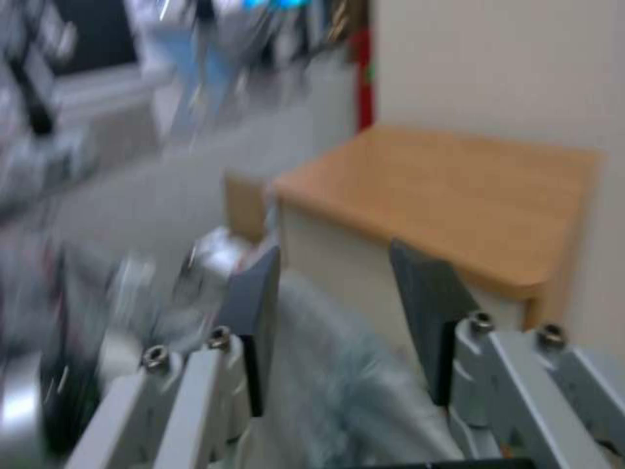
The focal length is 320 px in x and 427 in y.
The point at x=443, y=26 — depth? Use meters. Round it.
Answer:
0.60m.
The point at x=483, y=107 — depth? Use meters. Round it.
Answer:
0.60m.
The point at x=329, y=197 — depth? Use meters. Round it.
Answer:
0.50m.
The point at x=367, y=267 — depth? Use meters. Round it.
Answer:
0.44m.
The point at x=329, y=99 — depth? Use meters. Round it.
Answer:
1.13m.
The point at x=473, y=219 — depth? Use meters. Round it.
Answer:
0.40m.
